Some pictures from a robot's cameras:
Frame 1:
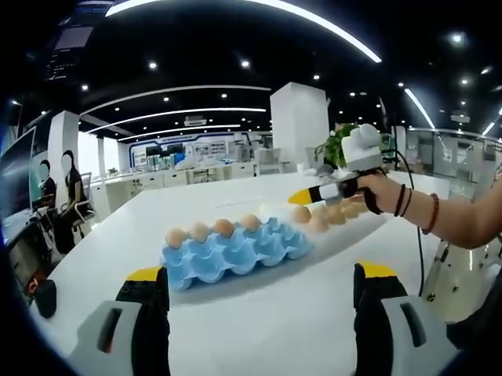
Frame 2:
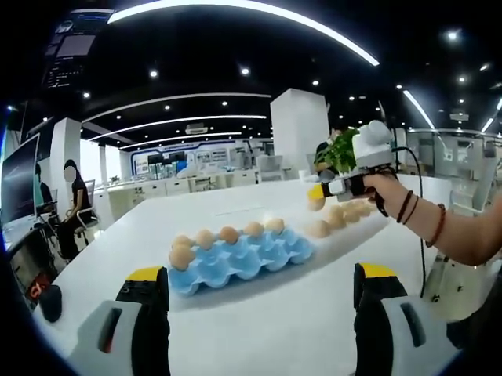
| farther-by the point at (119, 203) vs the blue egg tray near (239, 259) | 2.187 m |
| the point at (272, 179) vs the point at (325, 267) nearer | the point at (325, 267) |
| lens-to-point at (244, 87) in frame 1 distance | 3.765 m |
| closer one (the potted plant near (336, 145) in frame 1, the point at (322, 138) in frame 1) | the potted plant near (336, 145) in frame 1 |
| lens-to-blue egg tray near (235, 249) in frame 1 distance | 0.249 m |
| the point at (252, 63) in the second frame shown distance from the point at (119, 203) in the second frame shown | 3.826 m |
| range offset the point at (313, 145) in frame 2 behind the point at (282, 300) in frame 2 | 3.473 m |
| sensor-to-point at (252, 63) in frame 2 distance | 2.596 m |
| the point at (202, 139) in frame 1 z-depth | 5.601 m |
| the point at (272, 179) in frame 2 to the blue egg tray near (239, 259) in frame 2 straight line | 3.045 m |
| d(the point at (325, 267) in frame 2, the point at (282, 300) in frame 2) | 0.101 m |
